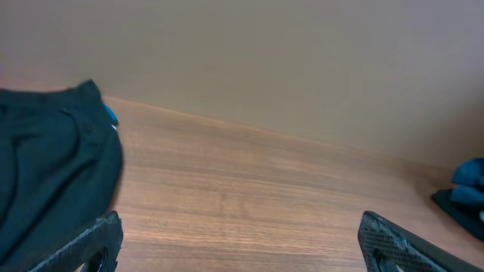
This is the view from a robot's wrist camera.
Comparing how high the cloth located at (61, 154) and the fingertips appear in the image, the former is higher.
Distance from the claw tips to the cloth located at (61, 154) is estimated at 13.0 inches.
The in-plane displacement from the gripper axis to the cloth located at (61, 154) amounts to 9.4 inches left and 3.6 inches down.
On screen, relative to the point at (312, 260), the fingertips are higher.
